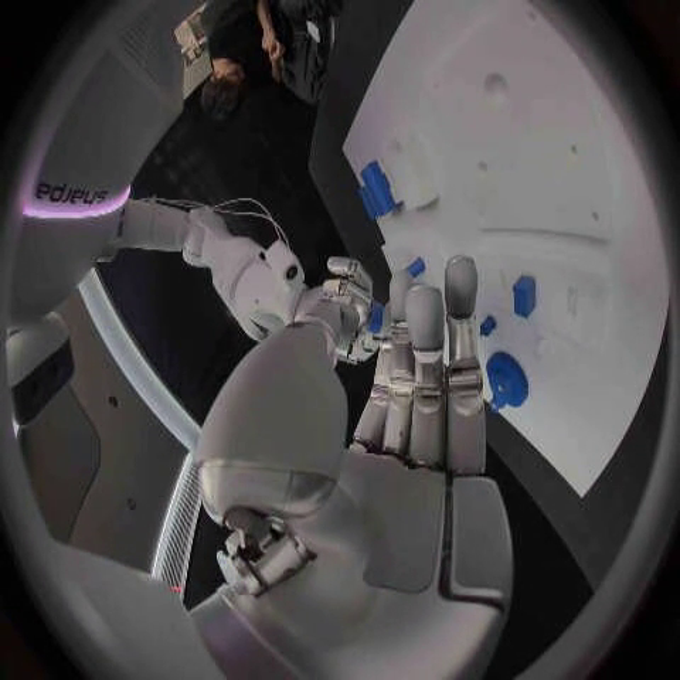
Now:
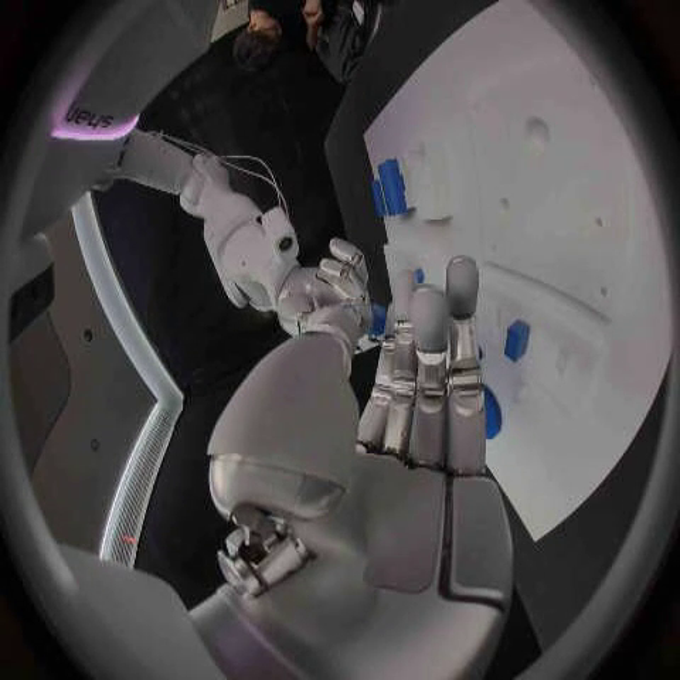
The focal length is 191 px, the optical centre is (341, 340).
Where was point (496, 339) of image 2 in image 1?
[504, 302]
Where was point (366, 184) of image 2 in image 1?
[354, 194]
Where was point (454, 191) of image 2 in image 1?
[434, 173]
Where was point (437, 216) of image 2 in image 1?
[424, 201]
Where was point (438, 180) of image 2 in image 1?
[418, 167]
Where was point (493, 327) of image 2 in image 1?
[499, 292]
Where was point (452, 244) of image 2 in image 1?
[444, 224]
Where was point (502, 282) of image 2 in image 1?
[498, 244]
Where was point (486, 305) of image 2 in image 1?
[488, 271]
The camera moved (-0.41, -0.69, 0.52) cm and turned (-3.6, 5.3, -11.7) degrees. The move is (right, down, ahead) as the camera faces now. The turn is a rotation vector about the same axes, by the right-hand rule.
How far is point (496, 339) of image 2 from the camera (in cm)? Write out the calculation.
In image 1: (504, 302)
Lens distortion: too large to triangulate
Estimated depth ≈ 15.2 cm
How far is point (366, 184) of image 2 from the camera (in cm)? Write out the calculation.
In image 1: (354, 194)
Lens distortion: too large to triangulate
Estimated depth ≈ 34.6 cm
